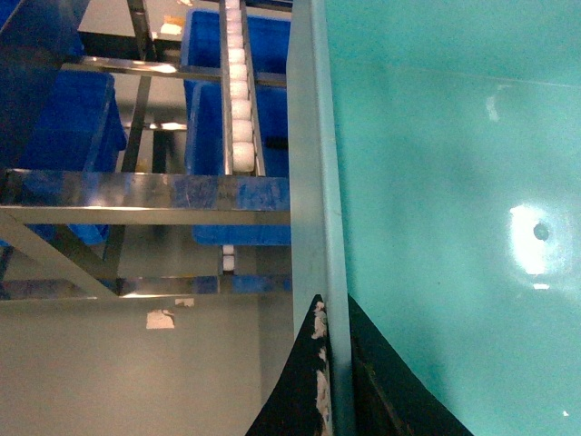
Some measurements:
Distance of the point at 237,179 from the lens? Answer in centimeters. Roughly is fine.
Approximately 35 cm.
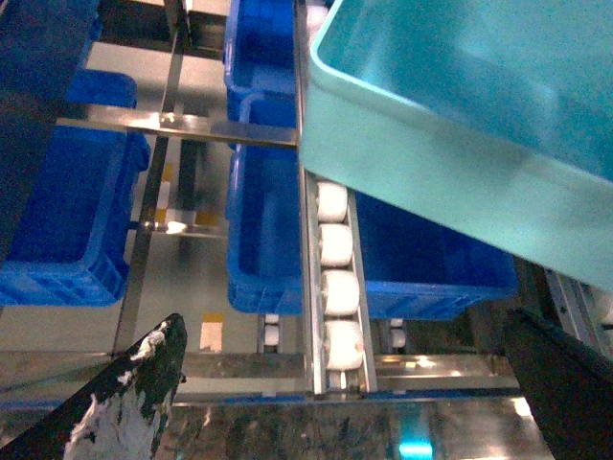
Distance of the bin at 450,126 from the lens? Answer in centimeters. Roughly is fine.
Approximately 20 cm.
